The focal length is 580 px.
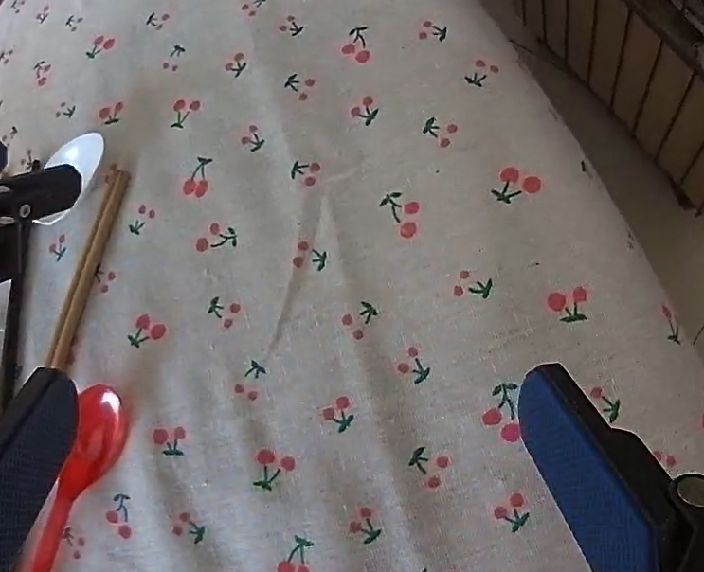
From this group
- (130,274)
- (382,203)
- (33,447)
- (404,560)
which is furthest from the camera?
(130,274)

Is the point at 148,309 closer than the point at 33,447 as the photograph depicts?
No

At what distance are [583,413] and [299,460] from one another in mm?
120

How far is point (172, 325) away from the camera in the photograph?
0.219 meters

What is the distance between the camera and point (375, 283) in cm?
20.2

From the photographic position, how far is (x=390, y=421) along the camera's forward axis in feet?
0.621

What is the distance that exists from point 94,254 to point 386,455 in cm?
14.6

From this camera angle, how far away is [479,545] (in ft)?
0.560

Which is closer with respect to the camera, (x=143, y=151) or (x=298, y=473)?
(x=298, y=473)

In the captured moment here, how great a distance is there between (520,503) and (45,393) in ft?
0.461

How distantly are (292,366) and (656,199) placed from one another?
42.0cm

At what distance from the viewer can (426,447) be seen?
0.184m

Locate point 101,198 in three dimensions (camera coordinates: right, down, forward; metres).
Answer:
(-0.109, -0.036, 0.236)

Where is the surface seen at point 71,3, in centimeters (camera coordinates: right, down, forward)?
(-15.9, -15.8, 27.6)

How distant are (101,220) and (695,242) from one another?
1.580ft

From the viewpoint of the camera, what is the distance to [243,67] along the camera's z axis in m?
0.237

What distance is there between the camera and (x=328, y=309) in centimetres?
20.4

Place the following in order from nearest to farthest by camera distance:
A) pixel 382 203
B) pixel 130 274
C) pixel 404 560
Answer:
pixel 404 560 → pixel 382 203 → pixel 130 274

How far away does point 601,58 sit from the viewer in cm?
39.4

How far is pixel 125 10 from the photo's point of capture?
10.34 inches

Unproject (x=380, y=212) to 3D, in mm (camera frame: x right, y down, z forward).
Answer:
(10, -26, 206)

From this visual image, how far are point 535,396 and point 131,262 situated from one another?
178mm

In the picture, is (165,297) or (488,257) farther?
(165,297)
